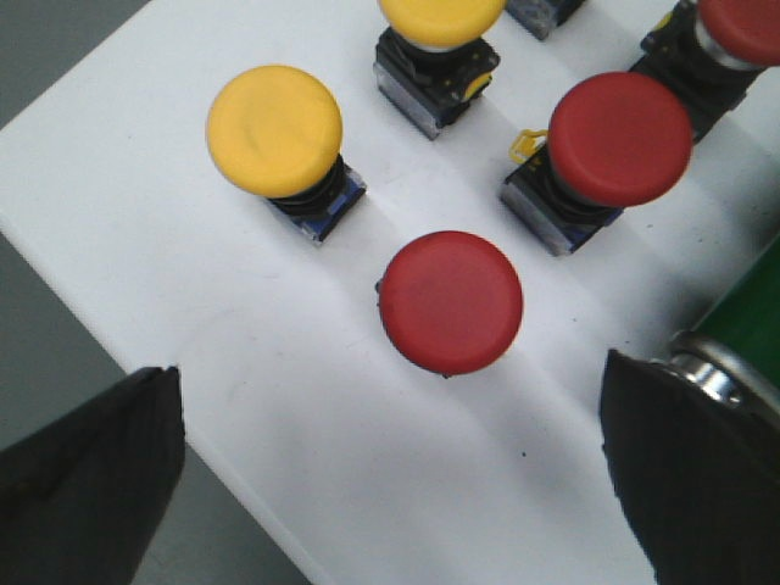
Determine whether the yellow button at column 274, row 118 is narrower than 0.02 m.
no

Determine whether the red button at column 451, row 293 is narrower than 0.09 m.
yes

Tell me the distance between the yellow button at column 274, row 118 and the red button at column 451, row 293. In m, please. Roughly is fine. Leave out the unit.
0.07

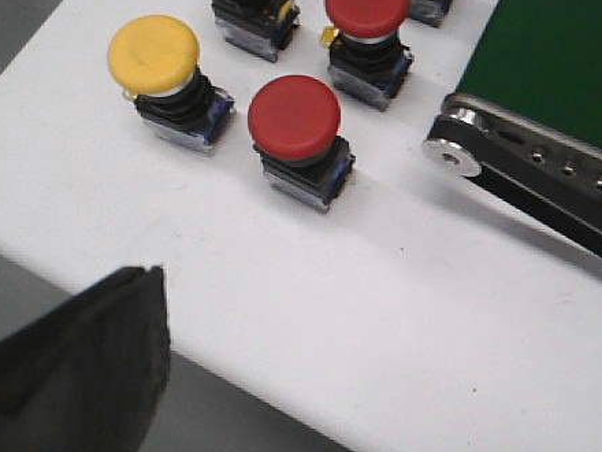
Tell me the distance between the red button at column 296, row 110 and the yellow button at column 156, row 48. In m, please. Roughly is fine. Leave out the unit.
0.07

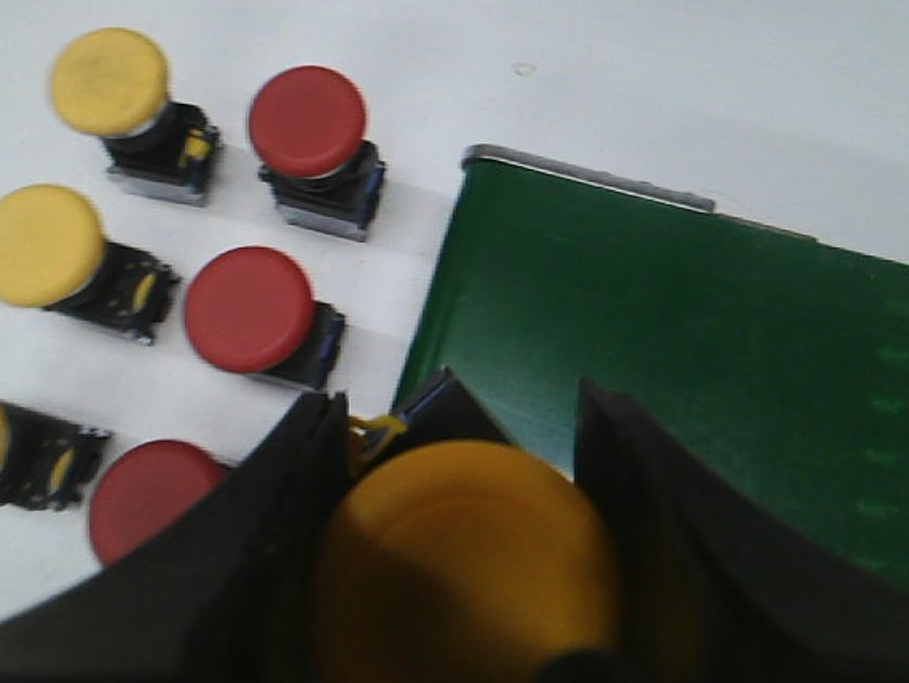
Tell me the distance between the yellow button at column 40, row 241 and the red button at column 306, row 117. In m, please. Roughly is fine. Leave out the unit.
0.09

